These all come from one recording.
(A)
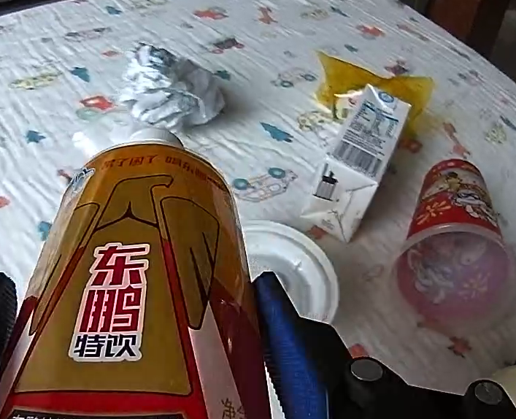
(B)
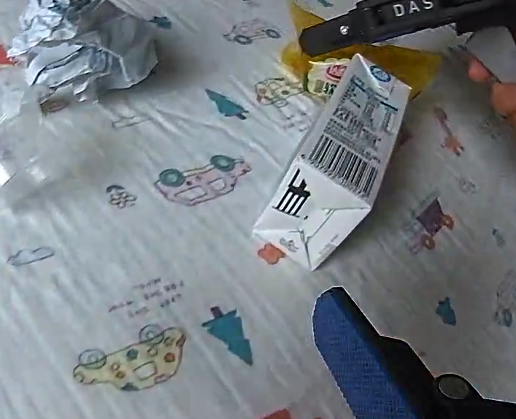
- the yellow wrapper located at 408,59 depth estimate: 11 in
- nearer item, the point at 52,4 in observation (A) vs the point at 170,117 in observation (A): the point at 170,117 in observation (A)
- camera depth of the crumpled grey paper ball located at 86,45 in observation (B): 8 in
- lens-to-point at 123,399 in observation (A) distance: 3 in
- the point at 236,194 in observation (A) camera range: 13 in
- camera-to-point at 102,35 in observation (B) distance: 8 in
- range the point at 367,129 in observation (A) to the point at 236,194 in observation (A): 4 in
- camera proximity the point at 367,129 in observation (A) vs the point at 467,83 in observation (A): the point at 367,129 in observation (A)
